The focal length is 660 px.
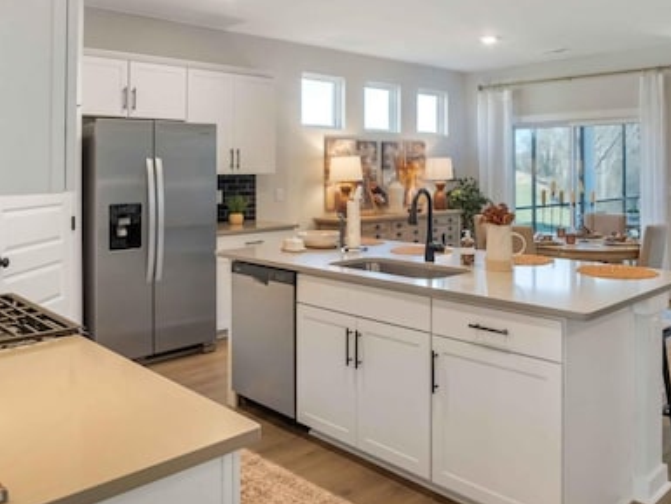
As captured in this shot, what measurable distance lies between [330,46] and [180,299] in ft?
9.28

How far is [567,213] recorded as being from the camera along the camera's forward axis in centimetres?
744

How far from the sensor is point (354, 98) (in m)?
6.60

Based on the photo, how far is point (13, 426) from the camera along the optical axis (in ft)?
4.17

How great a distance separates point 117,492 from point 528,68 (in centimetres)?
699

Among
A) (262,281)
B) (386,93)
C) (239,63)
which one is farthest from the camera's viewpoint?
(386,93)

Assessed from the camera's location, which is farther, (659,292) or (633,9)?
(633,9)

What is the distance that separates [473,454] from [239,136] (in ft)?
12.1

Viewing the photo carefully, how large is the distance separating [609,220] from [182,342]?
3969 millimetres

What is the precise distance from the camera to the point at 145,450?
114 centimetres

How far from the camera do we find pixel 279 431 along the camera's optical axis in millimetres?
3434

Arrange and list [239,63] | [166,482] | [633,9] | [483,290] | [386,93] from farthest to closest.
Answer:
[386,93]
[239,63]
[633,9]
[483,290]
[166,482]

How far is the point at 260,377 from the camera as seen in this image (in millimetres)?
3579

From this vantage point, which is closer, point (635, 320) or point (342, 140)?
point (635, 320)

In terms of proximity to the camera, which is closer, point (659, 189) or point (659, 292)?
point (659, 292)

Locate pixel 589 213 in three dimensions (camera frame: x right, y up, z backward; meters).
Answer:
(2.60, 0.39, -6.51)

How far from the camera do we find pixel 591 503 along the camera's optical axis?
230 cm

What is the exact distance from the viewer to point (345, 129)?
21.4 ft

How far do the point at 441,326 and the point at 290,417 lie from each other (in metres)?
1.22

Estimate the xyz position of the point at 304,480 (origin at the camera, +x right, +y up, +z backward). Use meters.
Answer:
(-0.13, -0.97, -2.87)

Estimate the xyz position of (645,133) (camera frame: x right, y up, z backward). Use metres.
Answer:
(3.05, 1.16, -6.20)

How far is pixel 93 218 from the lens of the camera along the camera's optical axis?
4.45m

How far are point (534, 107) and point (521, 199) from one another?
3.53 feet
